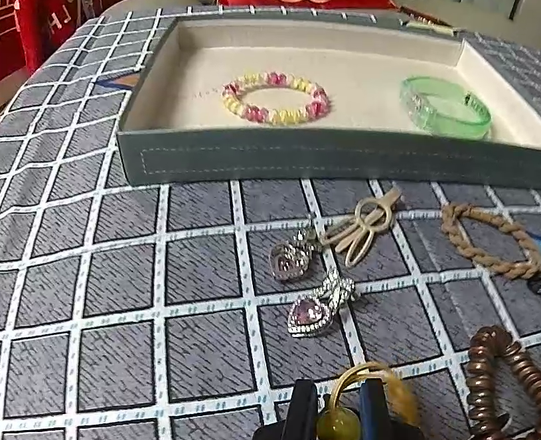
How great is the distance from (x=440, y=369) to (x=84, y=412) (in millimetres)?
146

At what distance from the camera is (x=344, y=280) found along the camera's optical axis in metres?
0.179

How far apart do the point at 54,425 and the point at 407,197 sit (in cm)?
21.2

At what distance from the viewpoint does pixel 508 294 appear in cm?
17.8

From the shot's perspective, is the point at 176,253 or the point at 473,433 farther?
the point at 176,253

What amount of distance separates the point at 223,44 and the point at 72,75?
0.149m

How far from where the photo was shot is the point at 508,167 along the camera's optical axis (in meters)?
0.228

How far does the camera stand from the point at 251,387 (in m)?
0.145

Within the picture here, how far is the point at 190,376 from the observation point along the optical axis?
148 millimetres

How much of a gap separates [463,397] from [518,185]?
16.6 centimetres

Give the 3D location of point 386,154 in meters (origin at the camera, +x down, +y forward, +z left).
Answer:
(-0.038, 0.221, -0.063)

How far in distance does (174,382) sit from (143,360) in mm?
17

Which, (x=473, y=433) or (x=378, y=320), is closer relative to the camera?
(x=473, y=433)

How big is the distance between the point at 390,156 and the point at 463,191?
5.6 centimetres

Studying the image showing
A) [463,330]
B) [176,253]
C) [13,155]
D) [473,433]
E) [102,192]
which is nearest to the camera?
[473,433]

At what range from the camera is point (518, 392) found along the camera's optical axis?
14.0 centimetres

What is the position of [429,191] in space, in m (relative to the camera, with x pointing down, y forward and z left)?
(-0.019, 0.231, -0.093)

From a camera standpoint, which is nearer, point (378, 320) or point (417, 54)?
point (378, 320)

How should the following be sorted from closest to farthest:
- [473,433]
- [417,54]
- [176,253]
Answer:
[473,433] < [176,253] < [417,54]

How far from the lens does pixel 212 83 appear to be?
31.0 centimetres

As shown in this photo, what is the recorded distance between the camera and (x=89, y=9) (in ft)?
2.299

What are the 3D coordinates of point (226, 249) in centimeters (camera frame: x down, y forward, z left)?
(1.4, 19.4, 2.1)

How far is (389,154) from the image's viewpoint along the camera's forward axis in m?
0.221
